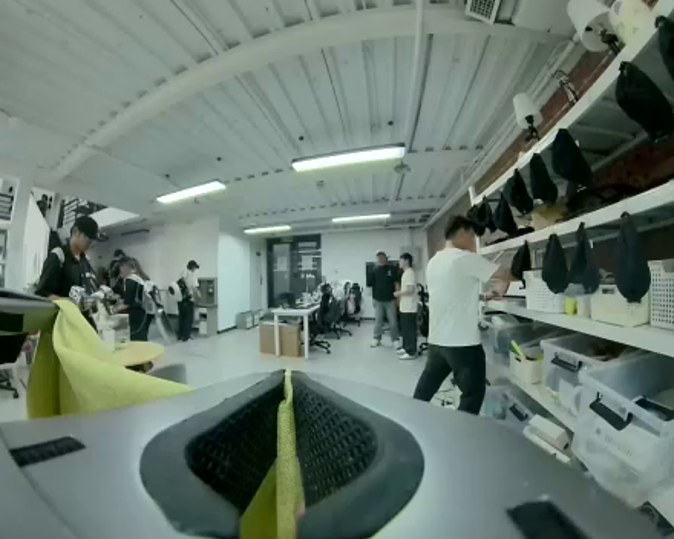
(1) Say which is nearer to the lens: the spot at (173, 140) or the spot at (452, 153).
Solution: The spot at (173, 140)
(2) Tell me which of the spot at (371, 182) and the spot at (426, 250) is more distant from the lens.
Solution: The spot at (426, 250)
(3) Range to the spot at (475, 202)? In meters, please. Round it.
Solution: 1.9 metres
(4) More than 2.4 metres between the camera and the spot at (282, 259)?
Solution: Yep
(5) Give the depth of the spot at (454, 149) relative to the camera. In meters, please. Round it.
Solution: 2.9 metres
